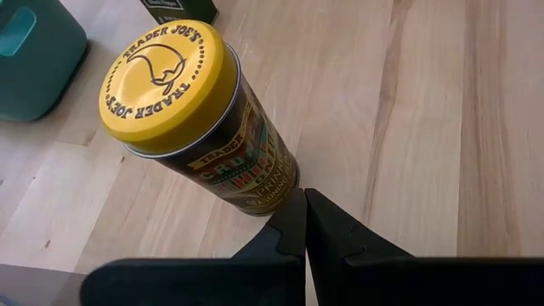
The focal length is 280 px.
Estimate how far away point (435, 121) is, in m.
0.164
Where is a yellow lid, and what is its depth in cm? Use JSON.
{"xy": [167, 92], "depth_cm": 8.2}
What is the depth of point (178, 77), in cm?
8.3
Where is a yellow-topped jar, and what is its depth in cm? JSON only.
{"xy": [182, 111], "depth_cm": 7.8}
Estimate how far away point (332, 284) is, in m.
0.066
